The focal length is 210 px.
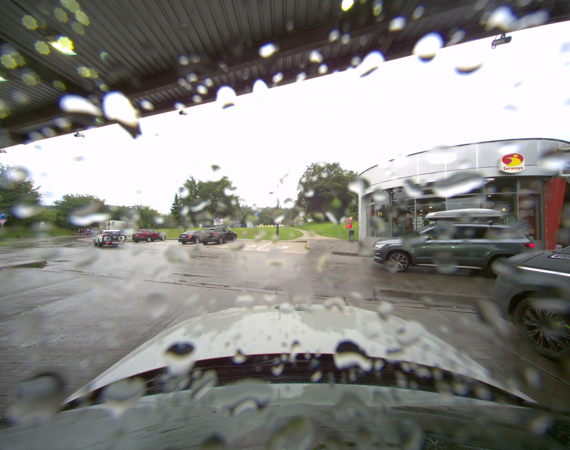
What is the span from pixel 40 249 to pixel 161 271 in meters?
55.5

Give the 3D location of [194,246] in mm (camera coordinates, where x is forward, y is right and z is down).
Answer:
(19158, -8481, 1991)

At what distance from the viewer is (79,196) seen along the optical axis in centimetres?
6300

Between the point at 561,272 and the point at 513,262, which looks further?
the point at 513,262

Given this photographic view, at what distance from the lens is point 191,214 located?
174ft

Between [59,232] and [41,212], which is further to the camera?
[59,232]

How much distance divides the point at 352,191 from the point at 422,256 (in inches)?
1436

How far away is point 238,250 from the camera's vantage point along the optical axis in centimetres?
1465

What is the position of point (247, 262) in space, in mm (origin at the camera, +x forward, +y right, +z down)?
(9148, -1779, 1634)

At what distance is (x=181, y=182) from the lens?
56336 millimetres

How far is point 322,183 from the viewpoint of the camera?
40366mm

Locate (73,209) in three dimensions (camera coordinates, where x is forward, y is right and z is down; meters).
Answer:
(53.17, -53.82, -3.39)

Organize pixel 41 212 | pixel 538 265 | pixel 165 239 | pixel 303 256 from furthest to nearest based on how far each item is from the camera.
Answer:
pixel 41 212 > pixel 165 239 > pixel 303 256 > pixel 538 265

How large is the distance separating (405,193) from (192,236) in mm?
19524

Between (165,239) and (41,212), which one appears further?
(41,212)

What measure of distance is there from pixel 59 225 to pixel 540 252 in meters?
76.4

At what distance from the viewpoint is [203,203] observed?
50243mm

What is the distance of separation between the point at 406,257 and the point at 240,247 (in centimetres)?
1206

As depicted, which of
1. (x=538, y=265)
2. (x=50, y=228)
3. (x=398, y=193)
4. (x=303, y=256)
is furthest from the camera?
(x=50, y=228)

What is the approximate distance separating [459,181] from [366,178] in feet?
18.6

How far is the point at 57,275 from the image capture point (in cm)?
696

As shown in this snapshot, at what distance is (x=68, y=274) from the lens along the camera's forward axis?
7019 millimetres

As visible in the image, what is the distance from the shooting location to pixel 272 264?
28.0 feet
